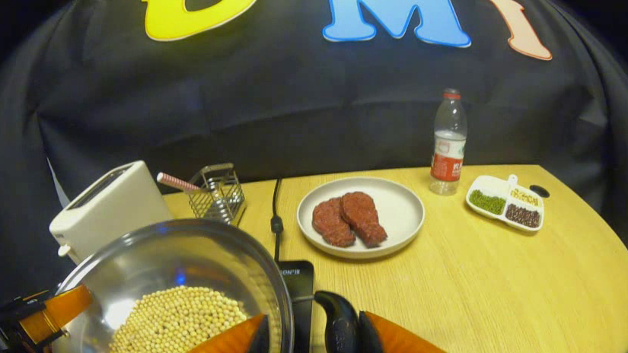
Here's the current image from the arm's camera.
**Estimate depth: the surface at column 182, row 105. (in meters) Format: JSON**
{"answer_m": 0.497}

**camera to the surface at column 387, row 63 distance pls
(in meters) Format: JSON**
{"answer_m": 0.463}

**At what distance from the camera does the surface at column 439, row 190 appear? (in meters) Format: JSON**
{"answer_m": 0.438}

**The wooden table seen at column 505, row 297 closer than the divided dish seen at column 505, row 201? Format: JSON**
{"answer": true}

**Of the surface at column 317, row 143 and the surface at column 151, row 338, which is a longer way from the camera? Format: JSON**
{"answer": "surface at column 317, row 143"}

